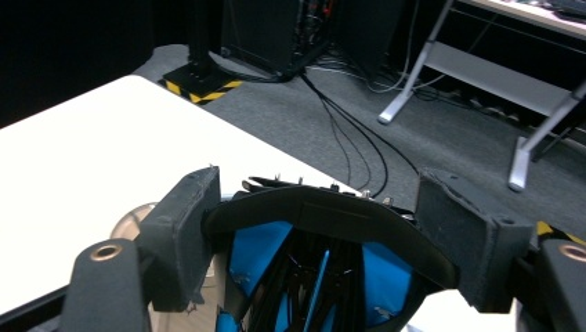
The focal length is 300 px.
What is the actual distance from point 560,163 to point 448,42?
3.010ft

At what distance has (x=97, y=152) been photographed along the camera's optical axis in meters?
0.484

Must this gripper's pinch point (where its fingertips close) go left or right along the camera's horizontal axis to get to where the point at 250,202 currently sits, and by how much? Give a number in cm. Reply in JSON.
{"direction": "left", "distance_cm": 2.0}

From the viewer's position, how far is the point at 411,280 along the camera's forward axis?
80 mm

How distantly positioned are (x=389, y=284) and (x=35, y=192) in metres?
0.515

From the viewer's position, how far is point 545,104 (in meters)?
1.512

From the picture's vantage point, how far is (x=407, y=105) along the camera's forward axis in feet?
6.060

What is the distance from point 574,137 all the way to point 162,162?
89.76 inches

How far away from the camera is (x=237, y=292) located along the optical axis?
3.38 inches

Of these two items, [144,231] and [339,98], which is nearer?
[144,231]

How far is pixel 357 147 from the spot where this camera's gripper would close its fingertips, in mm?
1451

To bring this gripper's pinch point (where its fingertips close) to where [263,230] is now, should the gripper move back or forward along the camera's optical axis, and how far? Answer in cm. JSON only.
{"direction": "back", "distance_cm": 2.9}

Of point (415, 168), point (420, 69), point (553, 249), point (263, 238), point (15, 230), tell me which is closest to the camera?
point (553, 249)

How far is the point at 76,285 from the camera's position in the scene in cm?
5.2

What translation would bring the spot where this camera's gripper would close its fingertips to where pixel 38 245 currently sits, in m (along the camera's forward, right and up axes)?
(0.258, -0.325, -0.093)

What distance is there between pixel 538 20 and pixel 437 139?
26.05 inches

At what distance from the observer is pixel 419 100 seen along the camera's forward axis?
6.265 feet

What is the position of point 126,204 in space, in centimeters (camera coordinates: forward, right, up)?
(42.7, -23.7, -5.5)

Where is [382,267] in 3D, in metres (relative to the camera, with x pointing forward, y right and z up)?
(0.081, 0.024, -0.028)

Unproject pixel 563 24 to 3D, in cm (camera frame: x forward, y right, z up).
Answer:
(114.6, 103.6, 54.2)

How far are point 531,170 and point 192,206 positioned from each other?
6.504ft

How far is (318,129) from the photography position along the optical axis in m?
1.579

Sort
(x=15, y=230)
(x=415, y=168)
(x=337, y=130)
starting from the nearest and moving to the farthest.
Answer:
(x=15, y=230)
(x=415, y=168)
(x=337, y=130)

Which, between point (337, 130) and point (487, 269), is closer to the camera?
point (487, 269)

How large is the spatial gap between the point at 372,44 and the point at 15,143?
1714 millimetres

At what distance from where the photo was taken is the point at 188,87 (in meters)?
1.648

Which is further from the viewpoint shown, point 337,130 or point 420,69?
point 420,69
